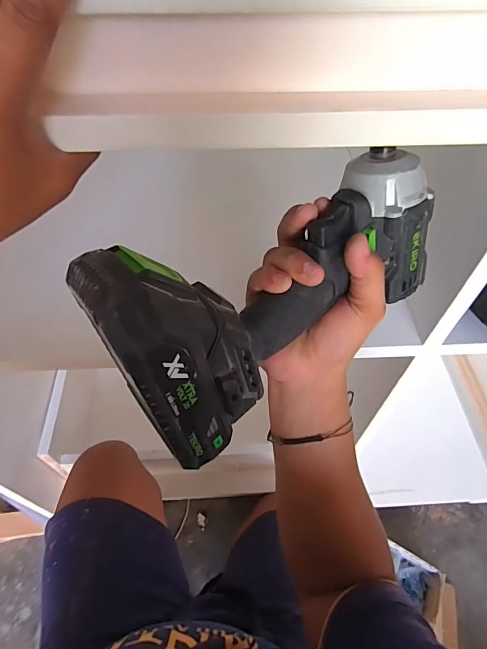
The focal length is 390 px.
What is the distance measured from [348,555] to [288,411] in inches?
5.83

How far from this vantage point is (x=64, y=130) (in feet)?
0.669

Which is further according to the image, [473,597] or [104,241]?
[473,597]

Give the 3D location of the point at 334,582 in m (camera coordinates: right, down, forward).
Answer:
(0.078, 0.222, 0.339)

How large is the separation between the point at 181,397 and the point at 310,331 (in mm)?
119

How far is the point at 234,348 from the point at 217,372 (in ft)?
0.053

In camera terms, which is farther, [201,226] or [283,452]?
[201,226]

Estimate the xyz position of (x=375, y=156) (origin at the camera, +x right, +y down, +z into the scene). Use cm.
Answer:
(8.6, -11.0, 25.9)

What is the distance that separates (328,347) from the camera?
0.270 metres

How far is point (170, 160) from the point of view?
0.526 metres

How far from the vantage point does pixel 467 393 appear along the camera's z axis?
909 millimetres

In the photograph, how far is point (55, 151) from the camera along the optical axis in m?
0.200

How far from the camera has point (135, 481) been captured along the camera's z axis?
66.4cm

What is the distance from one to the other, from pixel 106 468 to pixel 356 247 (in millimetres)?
587

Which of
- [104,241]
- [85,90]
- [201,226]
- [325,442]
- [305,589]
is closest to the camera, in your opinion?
[85,90]

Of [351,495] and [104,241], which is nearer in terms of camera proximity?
[351,495]

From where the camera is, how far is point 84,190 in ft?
1.590

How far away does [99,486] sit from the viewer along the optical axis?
0.648 meters

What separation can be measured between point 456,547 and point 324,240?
91.0cm

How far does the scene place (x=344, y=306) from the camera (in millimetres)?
268

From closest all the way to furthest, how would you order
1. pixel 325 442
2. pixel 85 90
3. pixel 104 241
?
pixel 85 90
pixel 325 442
pixel 104 241

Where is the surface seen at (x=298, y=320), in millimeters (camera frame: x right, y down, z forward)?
(36, -2, 260)

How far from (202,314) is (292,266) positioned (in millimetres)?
78
